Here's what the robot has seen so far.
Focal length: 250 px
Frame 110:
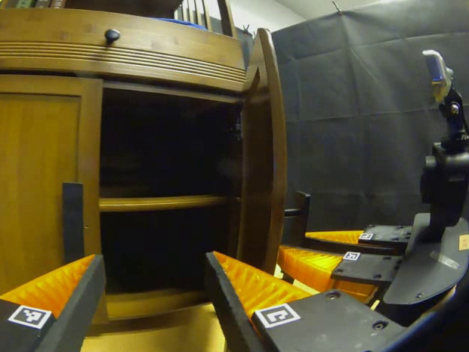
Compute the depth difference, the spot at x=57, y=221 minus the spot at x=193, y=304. Roughly -19 cm.
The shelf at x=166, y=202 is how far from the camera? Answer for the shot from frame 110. Roughly 39 cm.
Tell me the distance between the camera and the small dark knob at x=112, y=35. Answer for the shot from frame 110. Roughly 29 cm.
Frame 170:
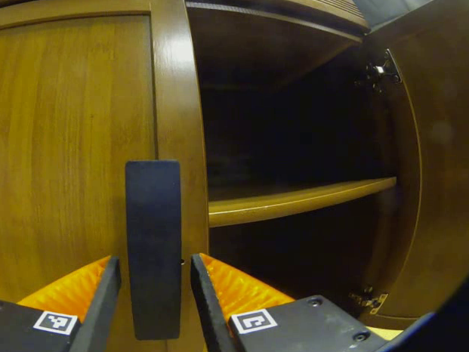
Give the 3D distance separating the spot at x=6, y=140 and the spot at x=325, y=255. Roughly 50 cm.
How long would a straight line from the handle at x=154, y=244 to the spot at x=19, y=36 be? Roughly 21 cm.
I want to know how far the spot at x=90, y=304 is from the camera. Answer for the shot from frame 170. Roughly 8 cm.
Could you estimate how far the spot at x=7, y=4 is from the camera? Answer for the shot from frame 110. Roughly 23 cm.
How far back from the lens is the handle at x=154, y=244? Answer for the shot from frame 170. Roughly 12 cm.
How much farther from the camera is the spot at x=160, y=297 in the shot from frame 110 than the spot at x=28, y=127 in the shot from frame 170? 37 cm.
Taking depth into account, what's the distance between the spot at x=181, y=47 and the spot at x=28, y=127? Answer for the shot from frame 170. Roughly 14 cm.
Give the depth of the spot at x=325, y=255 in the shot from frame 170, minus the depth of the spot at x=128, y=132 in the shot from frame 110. -25 cm.
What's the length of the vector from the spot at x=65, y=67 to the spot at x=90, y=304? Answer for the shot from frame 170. Roughly 18 cm.
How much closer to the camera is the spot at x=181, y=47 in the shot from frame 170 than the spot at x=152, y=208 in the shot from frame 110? 22 cm.
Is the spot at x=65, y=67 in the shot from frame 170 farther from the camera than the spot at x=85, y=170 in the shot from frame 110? Nope.
